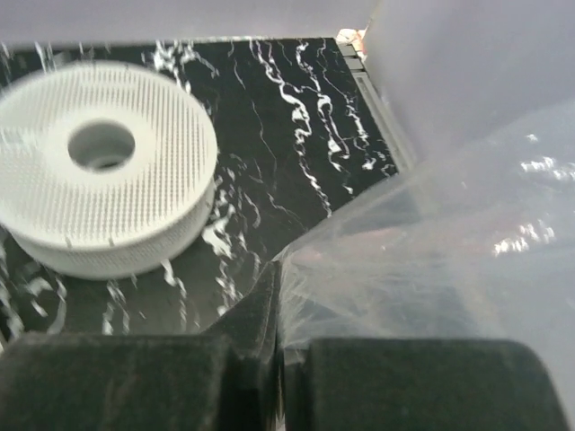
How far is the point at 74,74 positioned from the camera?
0.368m

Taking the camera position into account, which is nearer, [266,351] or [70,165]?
[266,351]

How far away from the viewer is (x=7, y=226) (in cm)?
28.7

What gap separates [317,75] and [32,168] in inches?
14.47

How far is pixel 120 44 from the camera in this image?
494mm

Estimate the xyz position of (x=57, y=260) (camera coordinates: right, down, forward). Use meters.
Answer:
(-0.200, 0.040, 0.336)

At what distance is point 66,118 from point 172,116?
0.091 m

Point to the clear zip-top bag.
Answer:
(515, 224)

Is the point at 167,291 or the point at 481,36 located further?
the point at 481,36

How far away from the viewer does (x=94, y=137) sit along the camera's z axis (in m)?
0.352

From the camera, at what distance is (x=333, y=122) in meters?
0.500

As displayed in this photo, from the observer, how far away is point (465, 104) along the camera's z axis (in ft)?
1.449

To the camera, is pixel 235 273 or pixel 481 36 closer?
pixel 235 273

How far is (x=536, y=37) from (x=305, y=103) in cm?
25.5

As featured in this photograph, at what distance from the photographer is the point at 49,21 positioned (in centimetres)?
45.2

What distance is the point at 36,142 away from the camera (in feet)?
1.070

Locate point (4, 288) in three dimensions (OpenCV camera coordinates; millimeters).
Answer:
(-241, 63, 327)

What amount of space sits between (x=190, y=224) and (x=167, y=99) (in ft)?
0.404
